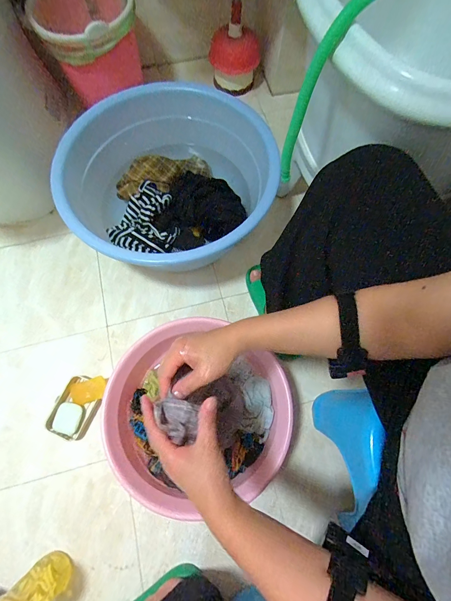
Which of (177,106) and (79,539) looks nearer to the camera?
(79,539)

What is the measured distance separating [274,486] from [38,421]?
54.1 cm

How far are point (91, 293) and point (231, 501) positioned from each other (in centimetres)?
61.9

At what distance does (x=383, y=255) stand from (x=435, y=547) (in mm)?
458

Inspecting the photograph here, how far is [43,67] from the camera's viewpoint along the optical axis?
872mm

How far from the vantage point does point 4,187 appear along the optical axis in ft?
2.54

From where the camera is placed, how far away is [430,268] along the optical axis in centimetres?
57.6

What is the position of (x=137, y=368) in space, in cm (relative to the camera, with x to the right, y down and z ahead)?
(-20.1, 15.5, 68.7)

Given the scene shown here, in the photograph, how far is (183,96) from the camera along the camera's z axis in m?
0.76

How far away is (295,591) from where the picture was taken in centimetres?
27.8

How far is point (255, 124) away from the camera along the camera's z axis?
0.72m

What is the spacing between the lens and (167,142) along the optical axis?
2.818ft

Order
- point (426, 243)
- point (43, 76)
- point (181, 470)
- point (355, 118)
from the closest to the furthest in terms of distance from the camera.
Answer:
point (181, 470)
point (355, 118)
point (426, 243)
point (43, 76)

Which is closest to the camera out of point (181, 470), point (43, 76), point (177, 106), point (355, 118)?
point (181, 470)

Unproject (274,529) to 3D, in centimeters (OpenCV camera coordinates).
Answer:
(5.1, 24.3, 31.9)

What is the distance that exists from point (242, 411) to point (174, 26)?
3.755 feet

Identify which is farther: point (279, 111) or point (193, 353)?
point (279, 111)

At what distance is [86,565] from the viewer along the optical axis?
0.60 meters

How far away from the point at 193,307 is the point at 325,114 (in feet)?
1.62

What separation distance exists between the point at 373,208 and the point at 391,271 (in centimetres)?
15.8

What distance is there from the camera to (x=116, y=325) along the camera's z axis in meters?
0.76

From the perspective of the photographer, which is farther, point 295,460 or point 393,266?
point 295,460

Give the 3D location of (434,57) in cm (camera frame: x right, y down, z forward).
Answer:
(37.0, -43.1, 53.4)
